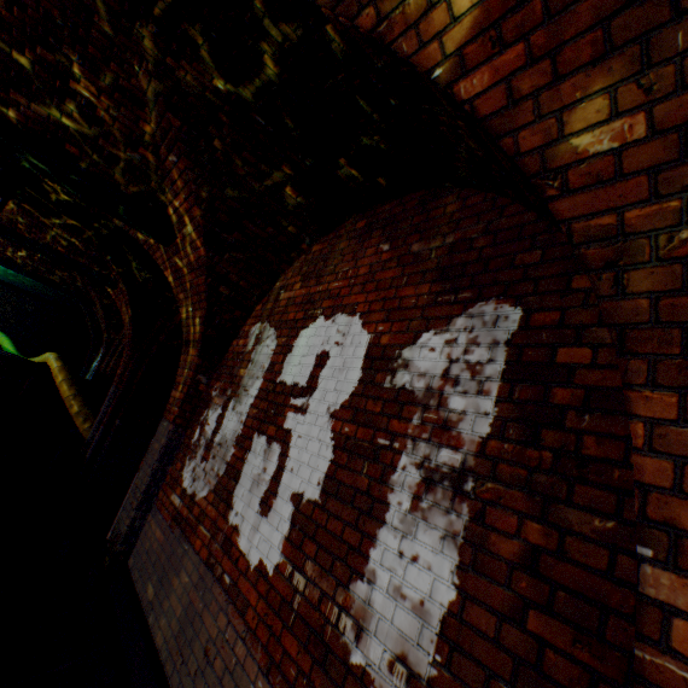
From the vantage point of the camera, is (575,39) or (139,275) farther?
(139,275)

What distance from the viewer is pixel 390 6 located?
1614mm

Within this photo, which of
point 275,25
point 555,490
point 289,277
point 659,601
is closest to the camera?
point 659,601

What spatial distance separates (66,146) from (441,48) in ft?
12.9

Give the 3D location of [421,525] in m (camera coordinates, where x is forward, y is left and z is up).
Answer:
(1.84, -0.37, -0.86)

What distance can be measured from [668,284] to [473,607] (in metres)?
1.34

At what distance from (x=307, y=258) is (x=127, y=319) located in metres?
6.69

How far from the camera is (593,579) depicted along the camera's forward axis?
1300 millimetres

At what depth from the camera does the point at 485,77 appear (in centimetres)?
147

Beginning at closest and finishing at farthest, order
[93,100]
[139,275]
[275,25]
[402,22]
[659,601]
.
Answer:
[659,601]
[402,22]
[275,25]
[93,100]
[139,275]

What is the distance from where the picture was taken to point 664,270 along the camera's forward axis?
3.77 feet

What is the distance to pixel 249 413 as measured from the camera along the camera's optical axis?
3.65 m

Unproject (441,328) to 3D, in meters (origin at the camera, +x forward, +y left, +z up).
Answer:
(2.29, -0.57, 0.09)

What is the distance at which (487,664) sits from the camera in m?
1.42

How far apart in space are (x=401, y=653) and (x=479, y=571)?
513 millimetres

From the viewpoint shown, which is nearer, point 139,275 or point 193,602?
point 193,602

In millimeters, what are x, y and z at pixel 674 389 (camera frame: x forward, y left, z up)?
(1101, -927, -127)

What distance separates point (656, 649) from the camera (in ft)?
3.21

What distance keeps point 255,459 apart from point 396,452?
153 centimetres

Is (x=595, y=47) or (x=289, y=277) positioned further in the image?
(x=289, y=277)

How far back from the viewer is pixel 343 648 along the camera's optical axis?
187 cm

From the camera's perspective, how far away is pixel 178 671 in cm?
276

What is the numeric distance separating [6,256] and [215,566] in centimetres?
1250
